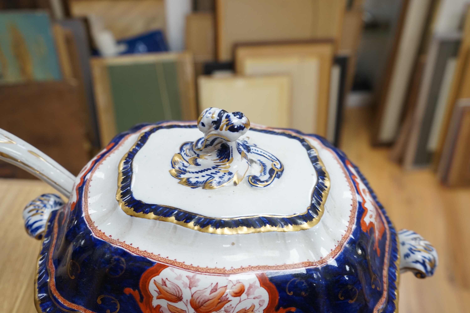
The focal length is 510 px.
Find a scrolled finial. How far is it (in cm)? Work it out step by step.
Position in the image: (223, 154)
Edge pixels: (176, 153), (281, 162)
Size in pixels = sqrt((281 - 176)**2 + (162 - 153)**2) = 105 px
Physical size ~ 8.4 cm
Distance = focal length * physical size / size in pixels = 510 * 8.4 / 105 = 40.8 cm
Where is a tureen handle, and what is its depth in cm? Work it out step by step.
Position in the image: (417, 254)
Edge pixels: (402, 229), (429, 275)
Size in pixels = sqrt((429 - 402)**2 + (275 - 229)**2) = 53 px
Physical size ~ 4.7 cm
Distance = focal length * physical size / size in pixels = 510 * 4.7 / 53 = 45.2 cm
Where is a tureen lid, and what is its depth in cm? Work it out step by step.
Position in the image: (220, 192)
Edge pixels: (84, 183), (356, 199)
Size in pixels = sqrt((356 - 84)**2 + (199 - 183)**2) = 272 px
Physical size ~ 21.4 cm
Distance = focal length * physical size / size in pixels = 510 * 21.4 / 272 = 40.1 cm
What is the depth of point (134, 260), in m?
0.385
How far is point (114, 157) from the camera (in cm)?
43.8
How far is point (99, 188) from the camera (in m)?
0.418
